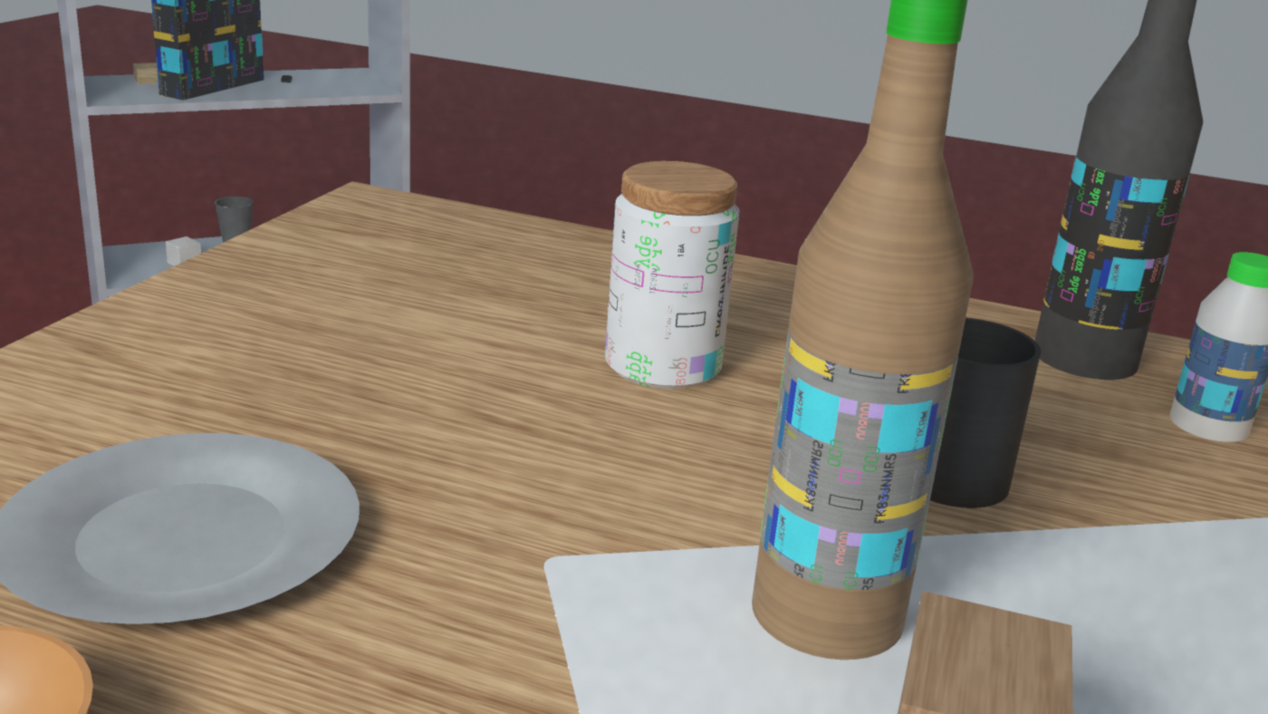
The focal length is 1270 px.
please estimate depth for the jar at pixel (x=671, y=274)
I need it in centimeters.

I'd estimate 80.8 centimeters.

Can you tell how far the bottle at pixel (x=1226, y=355) is from the camera? I need it in centimeters.

81.7 centimeters.

Work out which of the plate at pixel (x=174, y=527) and the spot at pixel (x=841, y=492) is closer to the camera.

The spot at pixel (x=841, y=492), it seems.

how about the spot at pixel (x=379, y=443), is it farther than 100 centimeters from the camera

Nope

What is the true 3D distance from the bottle at pixel (x=1226, y=355) to the jar at pixel (x=671, y=274)? I need it in centimeters.

36.2 centimeters

In terms of distance from the camera, does the spot at pixel (x=271, y=419) exceed the spot at pixel (x=791, y=406)?

Yep

Distance of the spot at pixel (x=656, y=553) from the lens? I need it in centimeters.

It's roughly 66.9 centimeters from the lens.

